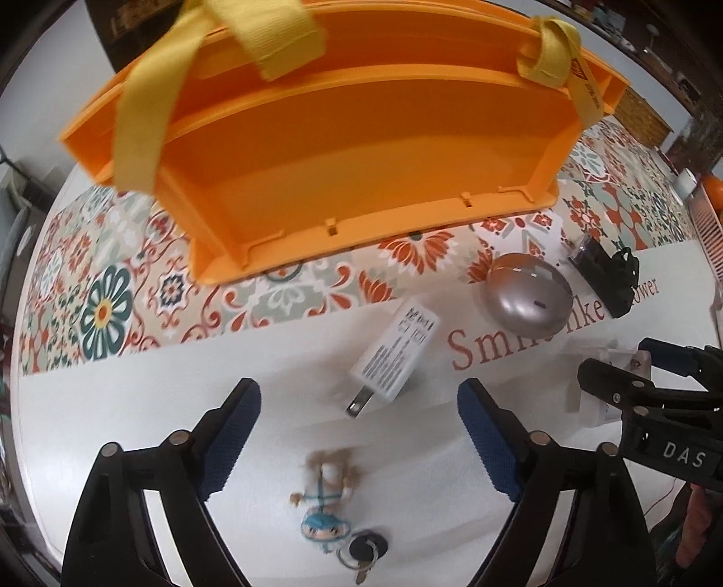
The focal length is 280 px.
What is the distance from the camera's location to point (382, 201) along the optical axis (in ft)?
0.530

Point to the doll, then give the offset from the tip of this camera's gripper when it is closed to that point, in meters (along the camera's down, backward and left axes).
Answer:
(326, 510), offset (0.065, 0.021, 0.015)

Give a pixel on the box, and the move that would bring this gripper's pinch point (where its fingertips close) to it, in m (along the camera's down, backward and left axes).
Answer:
(361, 149), offset (-0.111, 0.011, -0.002)

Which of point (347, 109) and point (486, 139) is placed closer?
point (347, 109)

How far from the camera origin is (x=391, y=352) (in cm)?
12.1

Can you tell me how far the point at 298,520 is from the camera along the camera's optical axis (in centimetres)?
12.4

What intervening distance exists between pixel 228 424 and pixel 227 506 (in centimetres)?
10.5

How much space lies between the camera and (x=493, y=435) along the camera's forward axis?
0.247 feet

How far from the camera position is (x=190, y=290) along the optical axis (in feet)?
0.575

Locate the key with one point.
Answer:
(365, 553)

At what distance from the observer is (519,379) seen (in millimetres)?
148

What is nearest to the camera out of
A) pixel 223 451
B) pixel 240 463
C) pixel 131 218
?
pixel 223 451

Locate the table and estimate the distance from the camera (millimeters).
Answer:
[135,406], 146 millimeters

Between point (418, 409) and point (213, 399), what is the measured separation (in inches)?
4.86

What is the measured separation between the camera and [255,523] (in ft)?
0.400

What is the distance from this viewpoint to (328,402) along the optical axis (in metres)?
0.148

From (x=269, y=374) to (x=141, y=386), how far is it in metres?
0.108

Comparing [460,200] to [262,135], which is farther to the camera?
[460,200]

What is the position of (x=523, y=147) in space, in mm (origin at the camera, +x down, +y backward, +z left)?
(-102, -133, -105)

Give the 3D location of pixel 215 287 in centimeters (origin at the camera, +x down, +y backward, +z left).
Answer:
(-1.4, -17.5, 10.0)

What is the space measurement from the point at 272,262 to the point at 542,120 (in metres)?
0.188
